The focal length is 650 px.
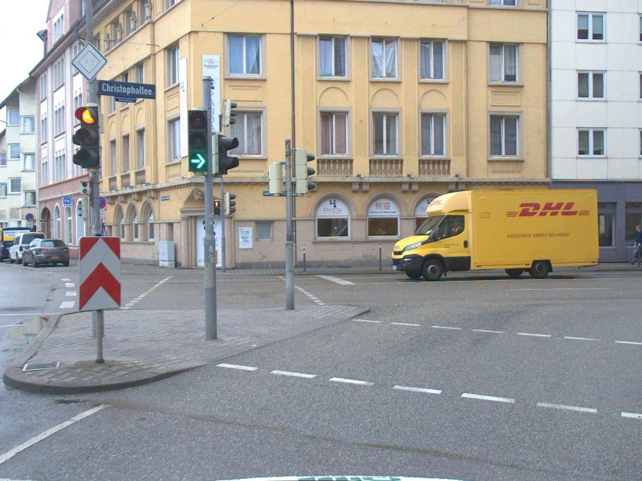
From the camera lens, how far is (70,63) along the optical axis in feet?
28.3

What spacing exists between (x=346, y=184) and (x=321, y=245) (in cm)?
282

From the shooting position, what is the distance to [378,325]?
11.0 m

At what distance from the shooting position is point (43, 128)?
5228 centimetres

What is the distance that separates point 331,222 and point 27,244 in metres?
18.3

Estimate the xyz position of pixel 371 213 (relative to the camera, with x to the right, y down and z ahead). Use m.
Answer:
(2.29, -1.18, 29.35)

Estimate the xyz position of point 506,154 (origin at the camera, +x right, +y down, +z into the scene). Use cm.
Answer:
(861, -379, 3021)

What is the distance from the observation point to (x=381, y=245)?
2700 cm

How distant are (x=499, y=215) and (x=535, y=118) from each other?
10835 millimetres

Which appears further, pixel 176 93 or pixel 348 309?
pixel 176 93

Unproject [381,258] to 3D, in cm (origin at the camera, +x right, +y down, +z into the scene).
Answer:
(251, 72, 2698)

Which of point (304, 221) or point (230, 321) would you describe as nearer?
point (230, 321)

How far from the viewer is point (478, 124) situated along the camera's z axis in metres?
29.7

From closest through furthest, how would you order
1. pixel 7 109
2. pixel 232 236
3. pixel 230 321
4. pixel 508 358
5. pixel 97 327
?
pixel 508 358 → pixel 97 327 → pixel 230 321 → pixel 232 236 → pixel 7 109

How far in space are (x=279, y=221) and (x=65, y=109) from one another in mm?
25108

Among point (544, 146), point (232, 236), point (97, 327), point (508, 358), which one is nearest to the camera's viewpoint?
point (508, 358)

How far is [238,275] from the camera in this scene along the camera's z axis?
81.7 feet

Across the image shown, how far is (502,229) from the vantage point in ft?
69.9

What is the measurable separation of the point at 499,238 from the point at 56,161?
3784cm

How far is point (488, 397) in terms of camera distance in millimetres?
6256

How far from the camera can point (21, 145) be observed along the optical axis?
5453 centimetres

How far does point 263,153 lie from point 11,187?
41409mm

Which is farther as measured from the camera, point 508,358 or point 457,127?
point 457,127
